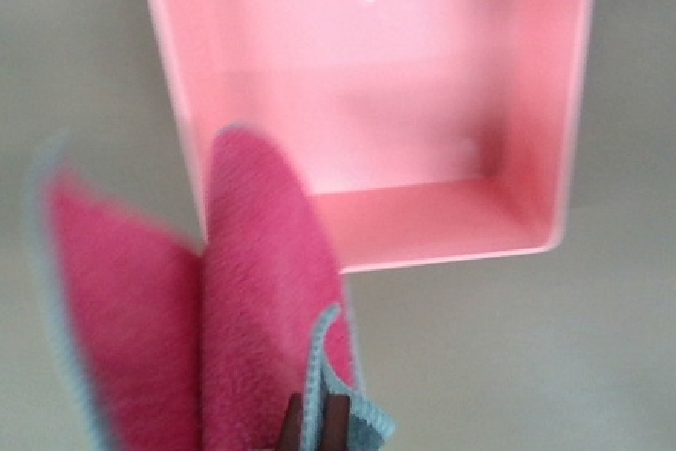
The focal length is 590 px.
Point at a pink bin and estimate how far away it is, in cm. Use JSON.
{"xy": [373, 5], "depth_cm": 43.0}
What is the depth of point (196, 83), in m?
0.381
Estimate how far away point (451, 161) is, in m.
0.502
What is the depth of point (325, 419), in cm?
14.3
